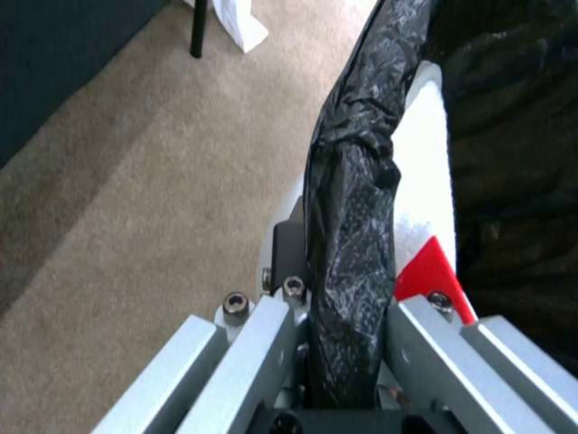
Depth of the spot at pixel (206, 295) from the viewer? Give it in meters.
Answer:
0.465 m
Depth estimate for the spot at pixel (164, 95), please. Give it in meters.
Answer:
0.564 m
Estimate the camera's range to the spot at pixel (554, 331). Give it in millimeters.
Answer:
192 mm
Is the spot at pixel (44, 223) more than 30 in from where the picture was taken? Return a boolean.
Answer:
false
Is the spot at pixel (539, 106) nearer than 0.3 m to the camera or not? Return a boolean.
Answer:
true
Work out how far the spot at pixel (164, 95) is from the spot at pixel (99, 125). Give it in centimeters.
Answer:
12.2 cm
